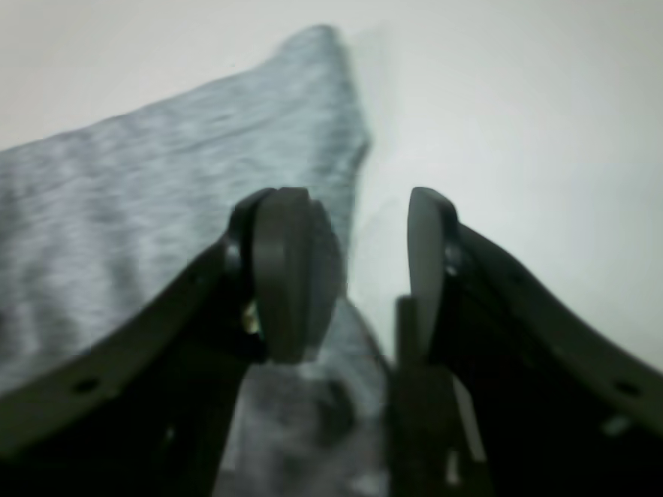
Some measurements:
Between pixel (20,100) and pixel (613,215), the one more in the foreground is pixel (613,215).
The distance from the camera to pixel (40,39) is 167 mm.
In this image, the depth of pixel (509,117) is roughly 112 mm.
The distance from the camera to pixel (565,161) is 106 mm.
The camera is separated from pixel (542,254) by 106 mm.
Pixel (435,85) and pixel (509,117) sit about 24 mm from each other.
